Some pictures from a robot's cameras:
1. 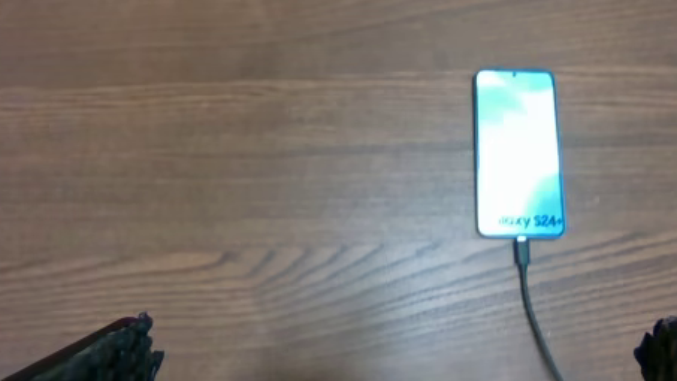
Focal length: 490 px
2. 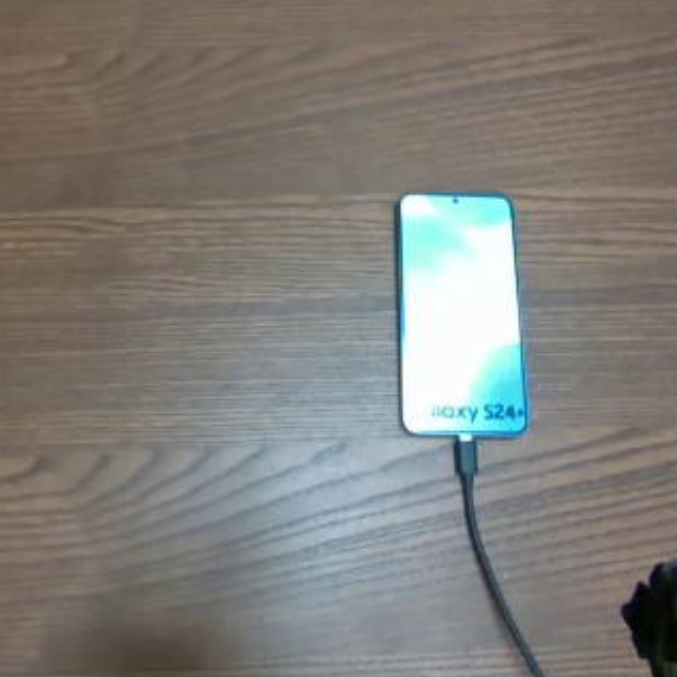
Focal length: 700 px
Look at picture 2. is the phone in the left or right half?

right

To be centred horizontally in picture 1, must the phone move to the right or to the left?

left

